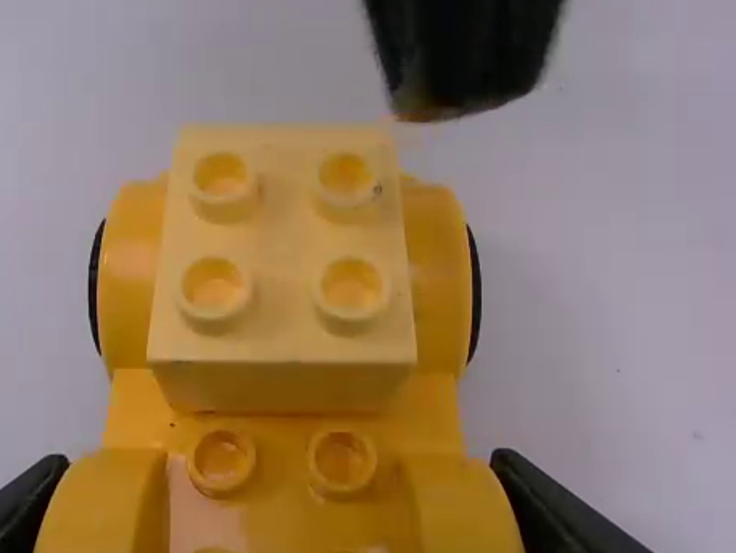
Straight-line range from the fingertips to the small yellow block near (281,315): 3.1 cm.
